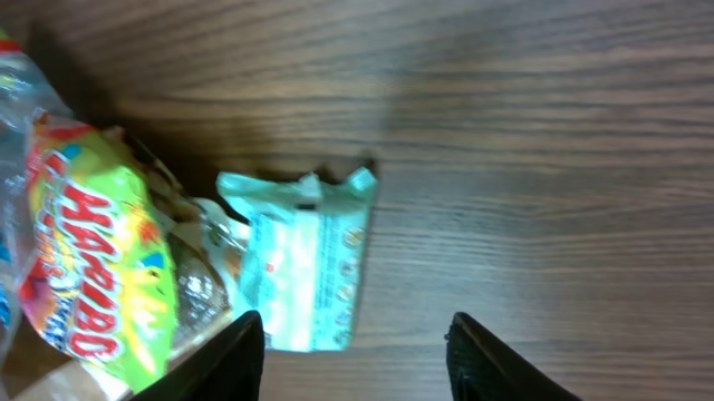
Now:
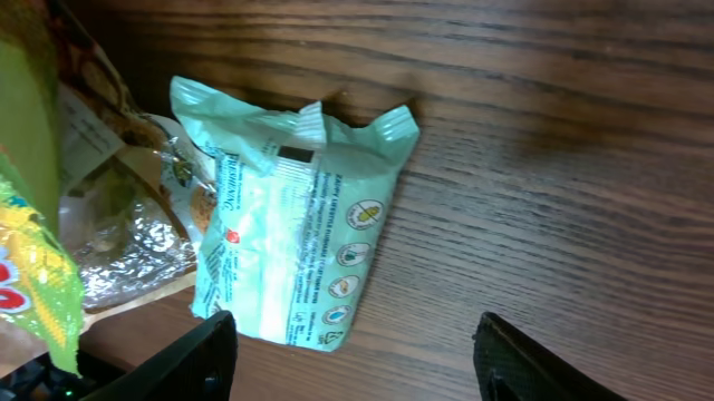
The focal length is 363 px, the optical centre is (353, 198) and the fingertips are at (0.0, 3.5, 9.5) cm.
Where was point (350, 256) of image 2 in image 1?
[348, 268]
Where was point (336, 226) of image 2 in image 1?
[337, 249]
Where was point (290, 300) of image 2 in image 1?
[312, 309]
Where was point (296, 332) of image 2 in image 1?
[316, 336]
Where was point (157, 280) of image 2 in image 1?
[199, 324]
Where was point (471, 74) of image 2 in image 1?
[400, 145]
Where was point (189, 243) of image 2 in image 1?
[224, 288]
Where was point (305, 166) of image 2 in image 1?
[312, 213]
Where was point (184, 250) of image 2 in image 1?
[221, 294]
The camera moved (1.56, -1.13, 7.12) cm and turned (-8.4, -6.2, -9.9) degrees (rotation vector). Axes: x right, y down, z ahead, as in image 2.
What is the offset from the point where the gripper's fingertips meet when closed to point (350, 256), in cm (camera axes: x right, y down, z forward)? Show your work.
Match in image 1: (348, 268)
Lens distortion: small
With the camera's turn undone = (348, 268) rotated by (8.4, 6.2, 9.9) degrees = (380, 216)
Shift in y = 216 - 256 = -40 px
Pixels from centre = 216 - 198 = 18 px
Depth = (focal length · move down - pixels from centre · move ahead) / shift = (363 · (-1.13) - 18 · 7.12) / (-40) = (-410.19 - 128.16) / (-40) = -538.35 / (-40) = 13.5 cm
Right of the camera = (x - centre x) · depth / focal length = (350 - 353) · 13.5 / 363 = -0.1 cm
Down from the camera = (y - centre y) · depth / focal length = (256 - 198) · 13.5 / 363 = 2.2 cm
From the fingertips = (right, down, depth) - fingertips = (-0.1, 2.2, 13.5) - (0.0, 3.5, 9.5) = (-0.1, -1.3, 4.0) cm
Is that point where the fingertips would close? no
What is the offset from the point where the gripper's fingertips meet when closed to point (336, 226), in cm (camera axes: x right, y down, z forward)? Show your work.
Match in image 1: (337, 249)
Lens distortion: small
With the camera's turn undone = (337, 249) rotated by (8.4, 6.2, 9.9) degrees = (372, 196)
Shift in x = 372 - 336 = 36 px
Pixels from centre = 372 - 353 = 19 px
Depth = (focal length · move right - pixels from centre · move ahead) / shift = (363 · 1.56 - 19 · 7.12) / 36 = (566.28 - 135.28) / 36 = 431 / 36 = 12.0 cm
Right of the camera = (x - centre x) · depth / focal length = (336 - 353) · 12.0 / 363 = -0.6 cm
Down from the camera = (y - centre y) · depth / focal length = (226 - 198) · 12.0 / 363 = 0.9 cm
From the fingertips = (right, down, depth) - fingertips = (-0.6, 0.9, 12.0) - (0.0, 3.5, 9.5) = (-0.6, -2.6, 2.5) cm
Is that point where the fingertips would close? no
